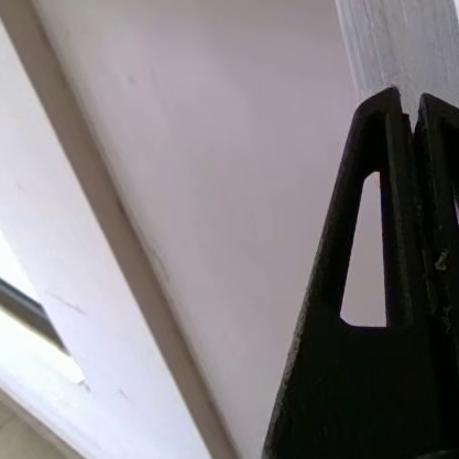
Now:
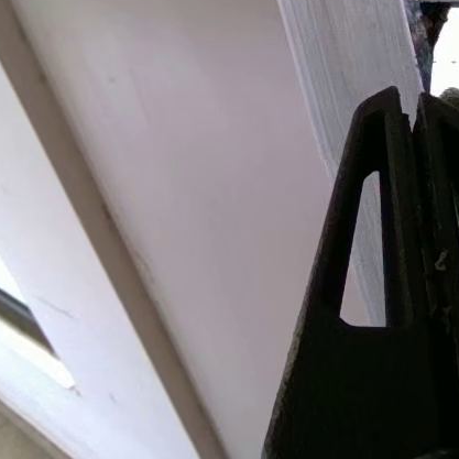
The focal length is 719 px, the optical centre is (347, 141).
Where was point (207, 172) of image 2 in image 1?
[226, 173]
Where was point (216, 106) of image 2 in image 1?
[237, 109]
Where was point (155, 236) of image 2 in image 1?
[171, 234]
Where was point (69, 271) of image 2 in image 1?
[84, 268]
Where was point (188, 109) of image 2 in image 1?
[209, 112]
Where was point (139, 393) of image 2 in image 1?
[150, 389]
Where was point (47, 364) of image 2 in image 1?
[57, 360]
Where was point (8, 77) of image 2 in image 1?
[29, 78]
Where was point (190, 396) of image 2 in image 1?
[201, 393]
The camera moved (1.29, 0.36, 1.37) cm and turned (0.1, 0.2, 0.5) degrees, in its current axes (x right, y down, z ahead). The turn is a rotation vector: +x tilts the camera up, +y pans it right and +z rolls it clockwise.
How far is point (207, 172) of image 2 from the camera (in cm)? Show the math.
Same point in image 1: (226, 173)
Lens distortion: small
With the camera's turn undone = (226, 173) rotated by (-0.1, -0.2, -0.5) degrees = (224, 175)
Disparity in x = 224 - 207 = 17 px
Pixels from centre = 224 - 347 = -123 px
Depth = (focal length * move right - pixels from centre * move ahead) / disparity = (719 * 1.29 - (-123) * 1.37) / 17 = (927.51 - (-168.51)) / 17 = 1096.02 / 17 = 64.5 cm
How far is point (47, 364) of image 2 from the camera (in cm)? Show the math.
Same point in image 1: (57, 360)
Lens distortion: small
With the camera's turn undone = (57, 360) rotated by (-0.1, -0.2, -0.5) degrees = (56, 364)
Disparity in x = 56 - 47 = 9 px, too small to triangulate
Depth: about 140.4 cm
